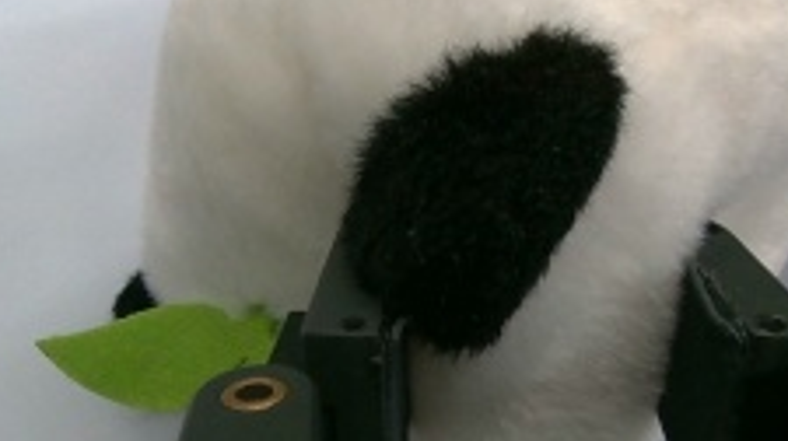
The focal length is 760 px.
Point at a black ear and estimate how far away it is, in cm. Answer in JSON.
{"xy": [481, 187], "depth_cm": 8.3}
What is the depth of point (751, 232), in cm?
10.3
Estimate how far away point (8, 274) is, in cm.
17.1
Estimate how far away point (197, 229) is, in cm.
12.8
